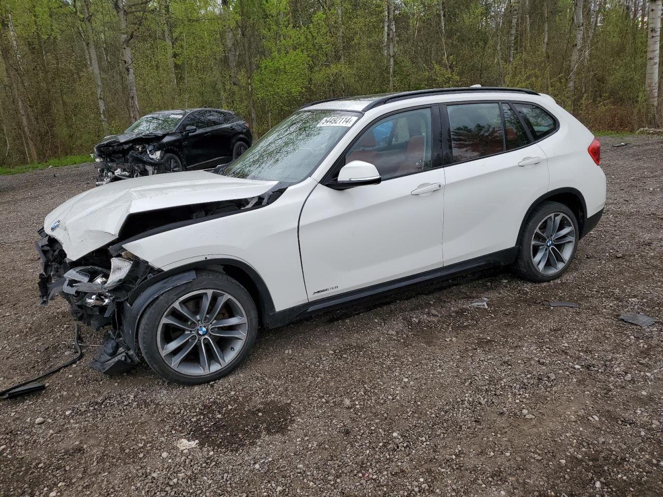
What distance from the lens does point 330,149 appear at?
361 cm

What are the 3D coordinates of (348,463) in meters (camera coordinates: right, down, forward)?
(0.09, 1.18, 2.57)

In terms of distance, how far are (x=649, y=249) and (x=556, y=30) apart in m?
22.6

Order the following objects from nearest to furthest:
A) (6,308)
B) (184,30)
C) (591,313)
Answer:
(591,313)
(6,308)
(184,30)

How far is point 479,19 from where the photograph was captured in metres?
23.0

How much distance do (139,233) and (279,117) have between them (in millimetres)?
21238

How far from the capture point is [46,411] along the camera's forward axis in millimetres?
3174

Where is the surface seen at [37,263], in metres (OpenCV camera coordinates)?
(-3.94, 0.20, 6.30)

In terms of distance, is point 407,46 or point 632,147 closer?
point 632,147

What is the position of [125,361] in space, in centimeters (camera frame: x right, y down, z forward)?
(-143, 78, 326)

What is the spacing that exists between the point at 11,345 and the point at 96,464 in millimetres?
2114

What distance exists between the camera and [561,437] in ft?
8.72

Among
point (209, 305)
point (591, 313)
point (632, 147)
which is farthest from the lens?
point (632, 147)

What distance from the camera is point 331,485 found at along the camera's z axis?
2.43m

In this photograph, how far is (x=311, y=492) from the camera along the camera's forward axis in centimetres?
240

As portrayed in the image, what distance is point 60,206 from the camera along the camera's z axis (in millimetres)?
4199

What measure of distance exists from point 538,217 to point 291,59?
18895 millimetres

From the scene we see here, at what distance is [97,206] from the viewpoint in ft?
11.4

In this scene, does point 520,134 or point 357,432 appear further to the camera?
point 520,134

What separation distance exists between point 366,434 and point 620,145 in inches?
499

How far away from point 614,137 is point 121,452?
1594 cm

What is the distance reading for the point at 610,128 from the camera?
16.4 meters
